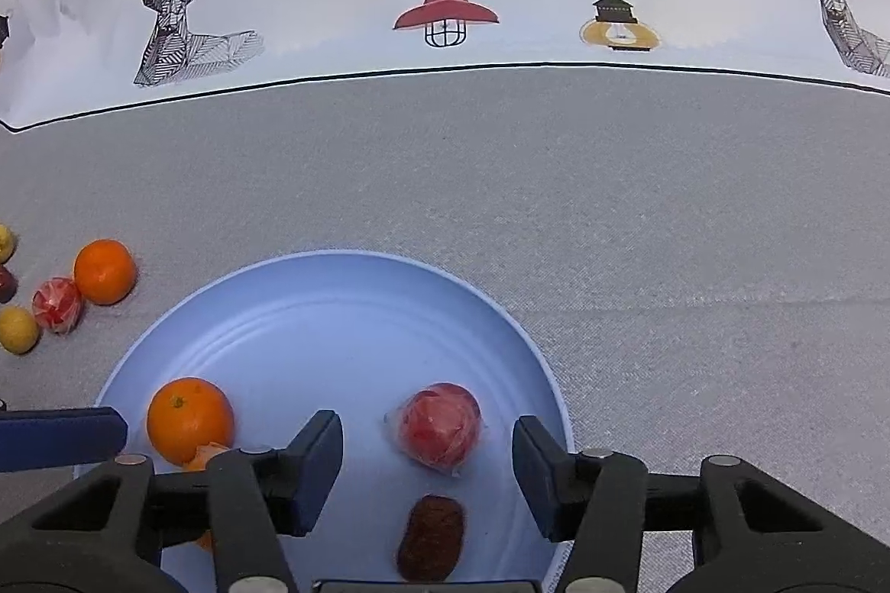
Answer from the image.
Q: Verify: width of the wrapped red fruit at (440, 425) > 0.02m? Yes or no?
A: Yes
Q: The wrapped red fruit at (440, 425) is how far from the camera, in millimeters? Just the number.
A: 205
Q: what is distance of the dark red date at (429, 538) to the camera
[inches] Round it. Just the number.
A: 7
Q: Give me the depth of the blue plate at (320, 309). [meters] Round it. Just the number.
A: 0.26
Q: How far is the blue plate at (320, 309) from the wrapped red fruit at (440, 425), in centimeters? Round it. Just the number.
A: 9
